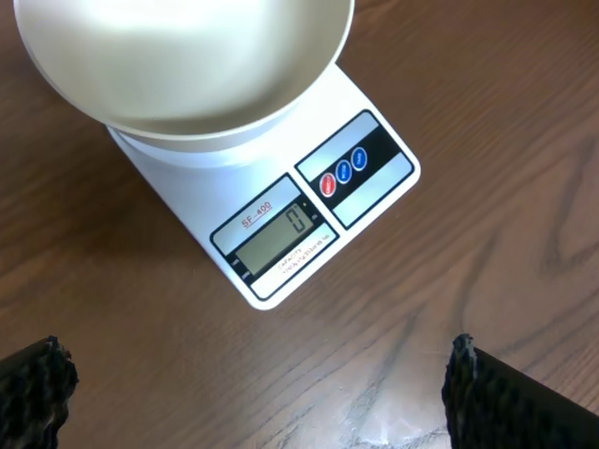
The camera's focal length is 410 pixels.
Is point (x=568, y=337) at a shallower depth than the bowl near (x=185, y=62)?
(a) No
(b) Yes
(a)
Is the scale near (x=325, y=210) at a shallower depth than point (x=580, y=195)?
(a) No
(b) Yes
(b)
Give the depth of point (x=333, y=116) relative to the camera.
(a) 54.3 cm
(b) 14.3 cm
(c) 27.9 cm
(c)
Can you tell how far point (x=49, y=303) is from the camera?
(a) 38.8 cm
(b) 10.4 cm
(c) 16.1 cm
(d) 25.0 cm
(d)
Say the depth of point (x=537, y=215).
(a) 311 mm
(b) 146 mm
(a)
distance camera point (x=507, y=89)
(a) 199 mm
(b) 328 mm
(b)
